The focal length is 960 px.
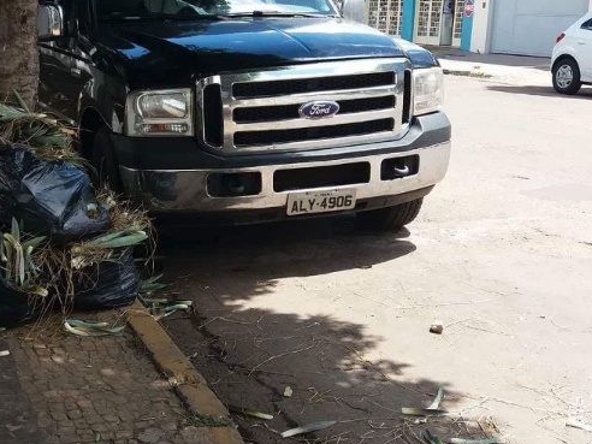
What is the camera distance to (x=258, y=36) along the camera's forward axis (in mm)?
5959

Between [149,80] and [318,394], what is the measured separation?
85.2 inches

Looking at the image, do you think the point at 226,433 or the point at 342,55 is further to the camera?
the point at 342,55

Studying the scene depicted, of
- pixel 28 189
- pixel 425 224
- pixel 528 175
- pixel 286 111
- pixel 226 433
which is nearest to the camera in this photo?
pixel 226 433

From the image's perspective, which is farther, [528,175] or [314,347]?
[528,175]

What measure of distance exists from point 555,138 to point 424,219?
16.7ft

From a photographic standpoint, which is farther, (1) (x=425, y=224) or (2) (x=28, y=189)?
(1) (x=425, y=224)

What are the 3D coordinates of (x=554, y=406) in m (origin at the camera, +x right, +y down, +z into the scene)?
(1.14, 0.82, 4.34)

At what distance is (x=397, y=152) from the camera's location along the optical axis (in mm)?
6042

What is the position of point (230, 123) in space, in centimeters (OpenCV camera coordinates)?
(-38, -57, 556)

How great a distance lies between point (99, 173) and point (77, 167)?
1099 millimetres

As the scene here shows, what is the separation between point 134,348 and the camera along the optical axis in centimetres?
463

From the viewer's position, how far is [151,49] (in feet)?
18.8

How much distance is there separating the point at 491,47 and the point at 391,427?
1159 inches

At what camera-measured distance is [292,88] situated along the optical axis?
570cm

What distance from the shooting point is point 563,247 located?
6.89 m

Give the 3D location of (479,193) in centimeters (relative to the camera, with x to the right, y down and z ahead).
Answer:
(163, -26, 869)

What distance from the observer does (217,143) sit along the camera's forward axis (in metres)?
5.61

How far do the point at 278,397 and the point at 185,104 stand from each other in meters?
1.98

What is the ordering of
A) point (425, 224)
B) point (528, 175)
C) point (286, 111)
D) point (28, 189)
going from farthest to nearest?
point (528, 175), point (425, 224), point (286, 111), point (28, 189)

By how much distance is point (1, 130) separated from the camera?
5026 mm

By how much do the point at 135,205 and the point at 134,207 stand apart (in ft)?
0.05

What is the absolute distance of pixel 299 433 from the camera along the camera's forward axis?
3972mm
